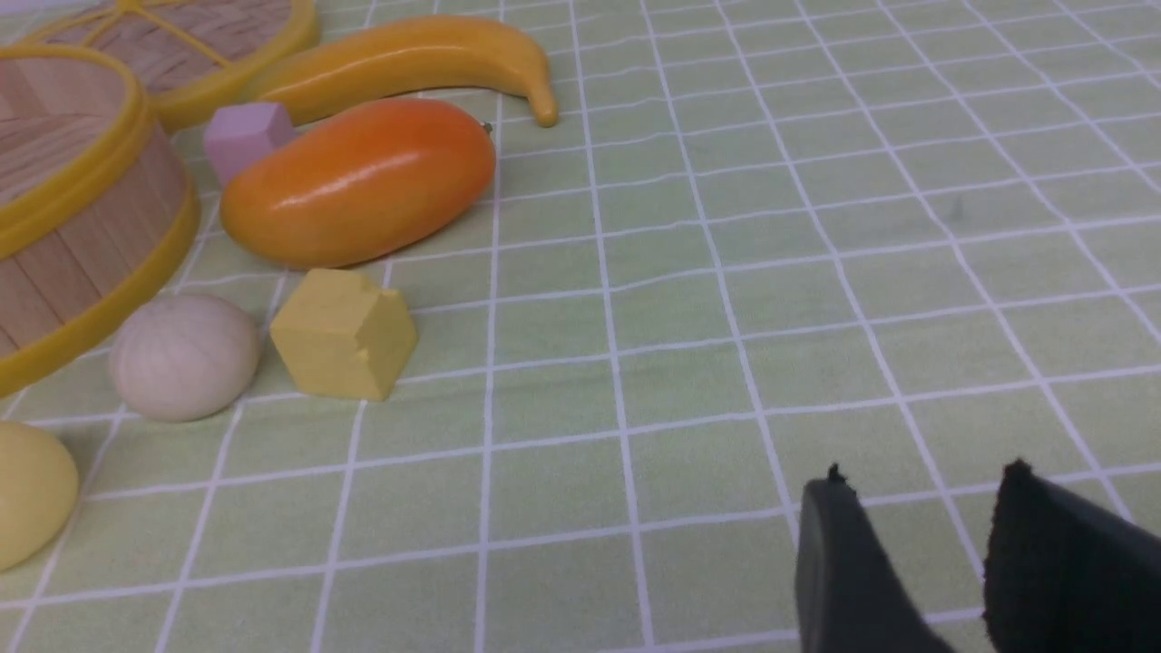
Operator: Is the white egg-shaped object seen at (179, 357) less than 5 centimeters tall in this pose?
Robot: yes
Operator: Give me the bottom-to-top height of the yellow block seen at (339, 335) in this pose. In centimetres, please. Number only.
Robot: 3.5
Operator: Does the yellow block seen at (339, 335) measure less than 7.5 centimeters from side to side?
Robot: yes
